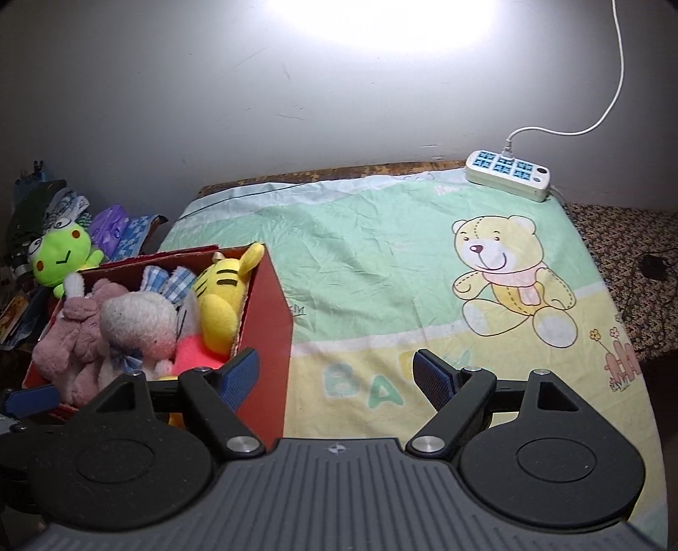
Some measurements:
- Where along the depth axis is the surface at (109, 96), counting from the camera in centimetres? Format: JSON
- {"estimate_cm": 53.5}
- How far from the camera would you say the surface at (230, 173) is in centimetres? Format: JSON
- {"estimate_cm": 71.2}
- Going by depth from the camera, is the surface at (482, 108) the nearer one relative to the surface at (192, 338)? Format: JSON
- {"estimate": false}
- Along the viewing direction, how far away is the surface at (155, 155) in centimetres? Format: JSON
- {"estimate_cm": 66.9}
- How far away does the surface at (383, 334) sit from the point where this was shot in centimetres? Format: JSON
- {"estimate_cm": 37.1}
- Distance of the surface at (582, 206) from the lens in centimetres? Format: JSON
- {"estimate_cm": 67.5}
